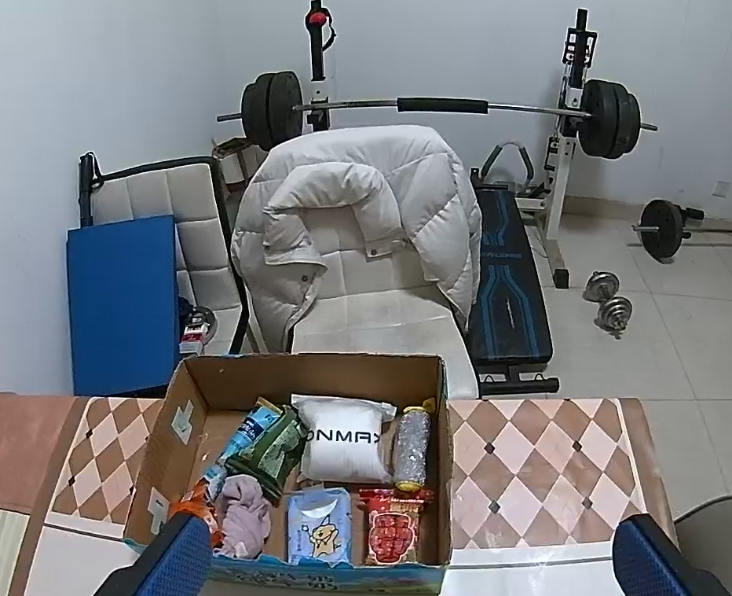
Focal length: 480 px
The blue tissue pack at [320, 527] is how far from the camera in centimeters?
Approx. 47.0cm
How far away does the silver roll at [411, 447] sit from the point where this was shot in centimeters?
Approx. 51.3cm
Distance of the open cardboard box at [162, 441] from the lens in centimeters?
Approx. 50.8cm
